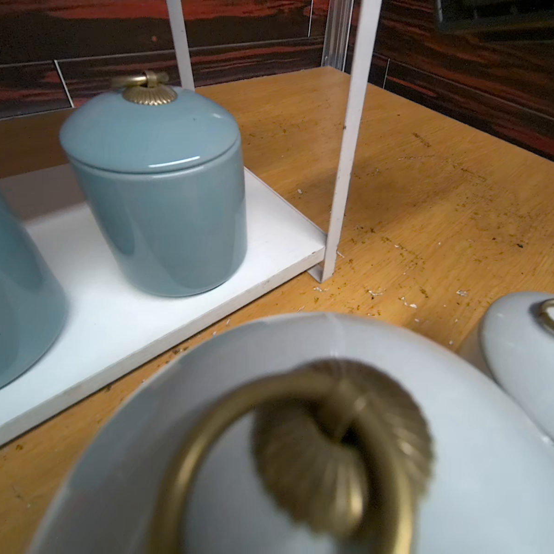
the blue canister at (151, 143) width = 7.0 cm
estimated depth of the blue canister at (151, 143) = 11.9 cm
